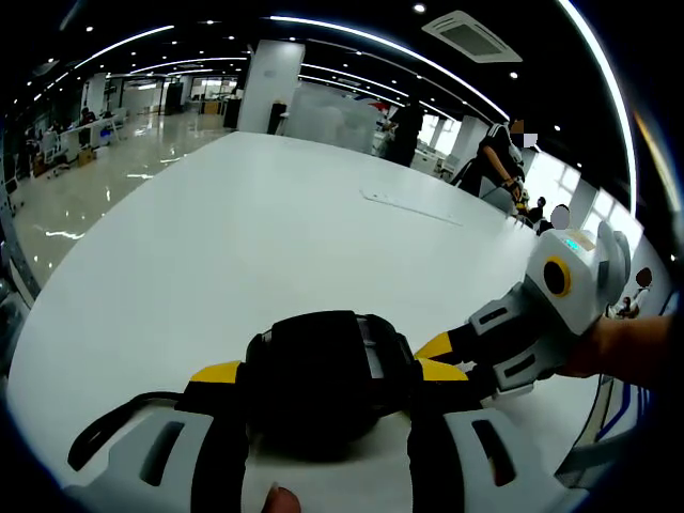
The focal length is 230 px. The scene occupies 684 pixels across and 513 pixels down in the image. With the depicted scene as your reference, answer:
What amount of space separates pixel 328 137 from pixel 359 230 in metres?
0.864

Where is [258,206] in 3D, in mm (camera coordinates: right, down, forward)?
(-120, -81, 321)

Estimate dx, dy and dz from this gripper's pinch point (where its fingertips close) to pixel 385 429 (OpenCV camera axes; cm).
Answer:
(3.0, 6.0, 1.0)

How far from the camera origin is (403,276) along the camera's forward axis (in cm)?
28.1

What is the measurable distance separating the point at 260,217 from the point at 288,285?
13.3cm

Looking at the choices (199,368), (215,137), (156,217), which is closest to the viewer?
(199,368)

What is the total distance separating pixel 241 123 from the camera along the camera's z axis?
148.02 inches

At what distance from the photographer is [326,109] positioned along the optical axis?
0.942 m

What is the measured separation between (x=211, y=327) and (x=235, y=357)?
33mm

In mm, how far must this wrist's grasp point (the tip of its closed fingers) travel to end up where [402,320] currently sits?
121

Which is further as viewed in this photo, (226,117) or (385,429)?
(226,117)

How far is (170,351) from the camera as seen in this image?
0.124 metres

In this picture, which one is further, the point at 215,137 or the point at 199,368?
the point at 215,137

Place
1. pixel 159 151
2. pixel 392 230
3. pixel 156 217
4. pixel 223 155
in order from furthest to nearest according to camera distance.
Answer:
pixel 159 151 > pixel 223 155 > pixel 392 230 > pixel 156 217

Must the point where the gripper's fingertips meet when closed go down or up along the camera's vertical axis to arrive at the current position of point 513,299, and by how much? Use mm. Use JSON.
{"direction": "up", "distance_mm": 27}

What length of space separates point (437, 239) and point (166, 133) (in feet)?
18.001

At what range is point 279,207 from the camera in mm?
334

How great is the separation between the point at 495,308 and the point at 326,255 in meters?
0.191

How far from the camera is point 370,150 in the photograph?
106.8cm

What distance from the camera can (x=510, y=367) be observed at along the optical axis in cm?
11.7

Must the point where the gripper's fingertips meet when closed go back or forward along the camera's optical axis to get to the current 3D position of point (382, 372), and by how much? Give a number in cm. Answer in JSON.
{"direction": "back", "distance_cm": 3.6}

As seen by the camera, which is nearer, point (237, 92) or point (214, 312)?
point (214, 312)

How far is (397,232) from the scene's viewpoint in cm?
38.2

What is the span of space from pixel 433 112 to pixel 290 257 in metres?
6.855

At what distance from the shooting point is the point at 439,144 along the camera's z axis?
204.68 inches

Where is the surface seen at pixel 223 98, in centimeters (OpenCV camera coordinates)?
(-268.3, -382.5, 385.2)

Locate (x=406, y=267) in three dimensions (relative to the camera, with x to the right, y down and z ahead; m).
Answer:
(0.094, 0.009, 0.299)
